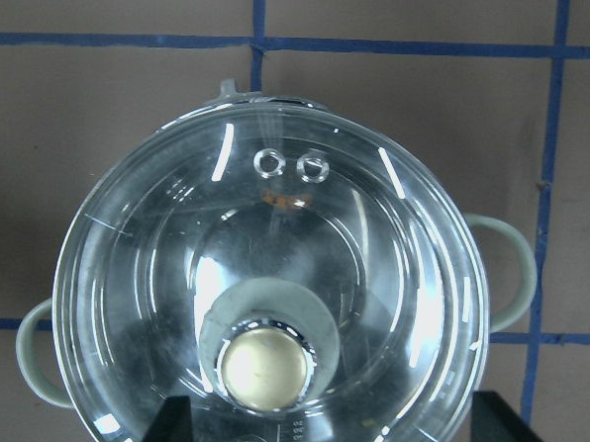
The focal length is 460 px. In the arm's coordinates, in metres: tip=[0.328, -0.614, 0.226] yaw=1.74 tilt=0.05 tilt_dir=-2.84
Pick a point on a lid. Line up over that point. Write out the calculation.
Lid: at (268, 266)
Where the gripper would land: (321, 360)
Offset right in the picture ≈ -0.031 m
Offset up in the picture ≈ 0.026 m
Picture right, in the arm's axes = (cos(yaw), sin(yaw)) = (cos(1.74), sin(1.74)) = (-0.168, 0.986)
Picture up, in the arm's axes = (-sin(yaw), cos(yaw)) = (-0.986, -0.168)
Move = offset right × picture right + offset up × picture up = -0.031 × (-0.168, 0.986) + 0.026 × (-0.986, -0.168) = (-0.020, -0.035) m
New position = tip + move = (0.328, -0.614) + (-0.020, -0.035) = (0.308, -0.649) m
Length of the move = √((-0.020)² + (-0.035)²) = 0.040 m
Lined up before the move (within 0.02 m)? 0.040 ≥ 0.02, so no
